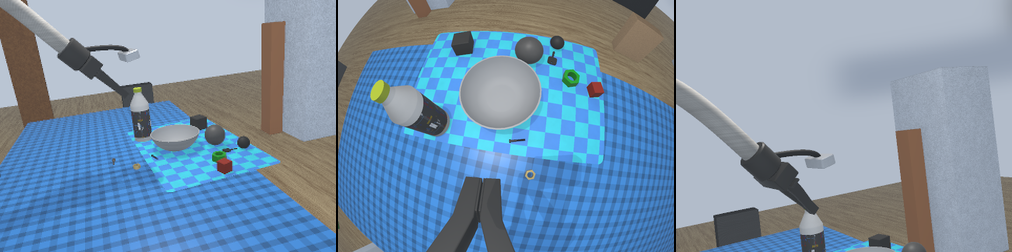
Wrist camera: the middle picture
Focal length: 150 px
What's the camera's distance to the key at column 552, row 59? Report lengths in inches. Tell me briefly.
=> 13.6 in, roughly.
Please tell me the depth of the nut at column 532, row 176 as seen from the camera. Report lengths in inches. Tell me briefly.
=> Estimated at 11.2 in.
Camera-to-ball at column 529, row 49 range? Report lengths in inches. Tell me briefly.
=> Maybe 11.4 in.
Tell me the distance from the viewpoint to the bottle at column 410, row 109. Report lengths in inches. Tell me briefly.
=> It's 7.3 in away.
Point column 591, row 217 from the bottle at column 410, row 109, distance? Report lengths in inches. Tell me briefly.
=> Estimated: 16.9 in.
